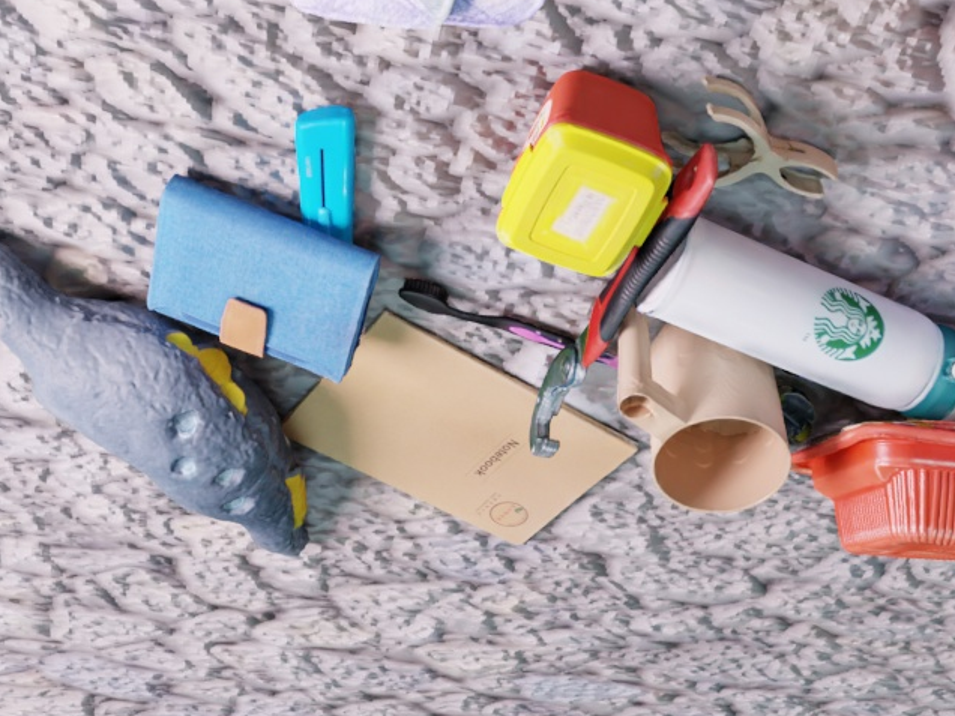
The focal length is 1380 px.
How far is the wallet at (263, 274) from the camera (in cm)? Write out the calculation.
Opposite edges: (155, 238), (364, 319)
True size ≈ 13.5 cm
Apparent size = √((364 - 155)² + (319 - 238)²) = 224 px
Distance = focal length · true size / apparent size = 1380 · 13.5 / 224 = 83.2 cm
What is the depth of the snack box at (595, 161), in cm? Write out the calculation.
Opposite edges: (629, 86), (557, 266)
True size ≈ 10.6 cm
Apparent size = √((629 - 557)² + (266 - 86)²) = 194 px
Distance = focal length · true size / apparent size = 1380 · 10.6 / 194 = 75.4 cm
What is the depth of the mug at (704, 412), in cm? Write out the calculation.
Opposite edges: (697, 335), (697, 510)
True size ≈ 10.8 cm
Apparent size = 510 - 335 = 175 px
Distance = focal length · true size / apparent size = 1380 · 10.8 / 175 = 85.2 cm
